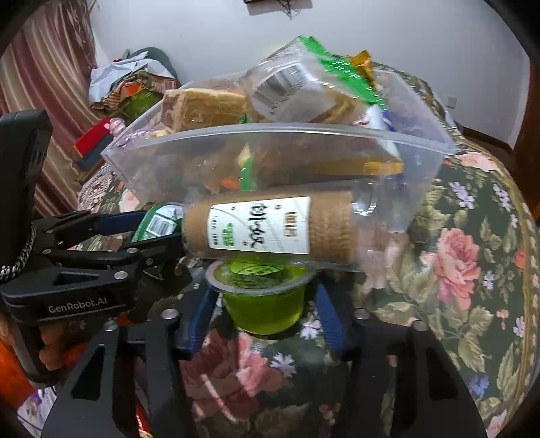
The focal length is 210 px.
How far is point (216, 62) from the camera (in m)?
1.18
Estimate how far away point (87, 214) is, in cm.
14.8
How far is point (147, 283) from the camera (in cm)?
13.9
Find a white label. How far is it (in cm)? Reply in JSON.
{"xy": [270, 225], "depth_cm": 9.2}
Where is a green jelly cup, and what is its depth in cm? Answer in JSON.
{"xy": [263, 303], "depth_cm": 8.8}
